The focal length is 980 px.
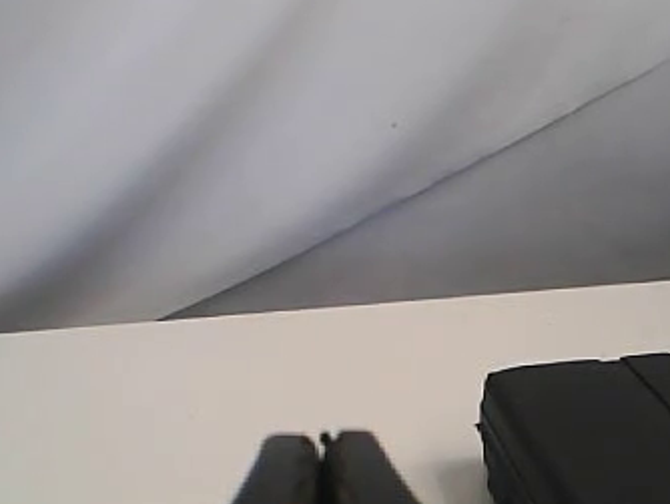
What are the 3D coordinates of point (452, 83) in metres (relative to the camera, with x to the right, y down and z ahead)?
(0.115, -0.165, 0.975)

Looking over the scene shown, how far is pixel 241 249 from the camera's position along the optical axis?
3.283ft

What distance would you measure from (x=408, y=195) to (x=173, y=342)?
394mm

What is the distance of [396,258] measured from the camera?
1.031m

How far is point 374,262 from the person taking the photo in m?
1.028

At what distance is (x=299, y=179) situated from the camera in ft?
3.231

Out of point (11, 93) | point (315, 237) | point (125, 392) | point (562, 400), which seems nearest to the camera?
point (562, 400)

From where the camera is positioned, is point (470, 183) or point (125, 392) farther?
point (470, 183)

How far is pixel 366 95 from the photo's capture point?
96.7cm

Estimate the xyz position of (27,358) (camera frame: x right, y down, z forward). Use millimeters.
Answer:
(-210, 73, 668)

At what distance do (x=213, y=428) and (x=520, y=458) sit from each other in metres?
0.202

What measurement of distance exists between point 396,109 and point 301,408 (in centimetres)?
45.9

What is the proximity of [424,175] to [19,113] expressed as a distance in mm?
396

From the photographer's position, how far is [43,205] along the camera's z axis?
3.097 feet

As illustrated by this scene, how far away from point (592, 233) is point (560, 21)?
226 millimetres

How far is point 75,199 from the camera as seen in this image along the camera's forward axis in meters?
0.948

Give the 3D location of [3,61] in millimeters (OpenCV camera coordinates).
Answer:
(-300, -172, 895)

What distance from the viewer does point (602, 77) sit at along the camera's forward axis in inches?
39.12

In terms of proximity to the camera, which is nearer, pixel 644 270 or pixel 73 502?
pixel 73 502

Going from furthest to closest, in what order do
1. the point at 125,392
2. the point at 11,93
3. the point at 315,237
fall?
the point at 315,237 → the point at 11,93 → the point at 125,392

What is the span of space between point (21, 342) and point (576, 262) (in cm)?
60.4

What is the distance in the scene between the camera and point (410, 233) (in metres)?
1.023
